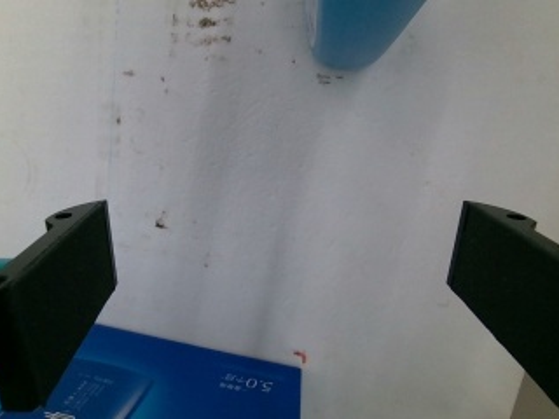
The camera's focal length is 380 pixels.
1. What depth would a depth sensor at the camera report for the point at 128,201? In cm, please. A rough figure will do.
Around 26 centimeters.
2. Depth reading at the point at 285,290? In cm, please. A rough figure will do.
Around 26 centimeters.
3. Which is nearest the camera out of the point at 283,315 and the point at 339,63?
The point at 339,63.
4. Is the point at 205,290 more distant from the camera than 15 centimeters? (yes/no)
Yes.
5. I want to know how far the point at 294,203 is from the camera. In cm, please. A rough figure will do.
Around 25 centimeters.
6. Say how far the point at 128,201 is from the point at 294,203. In cm, please. A rough figure will do.
Around 11 centimeters.
7. Quick one: depth of the point at 42,175? In cm, please. A rough figure will do.
Around 26 centimeters.
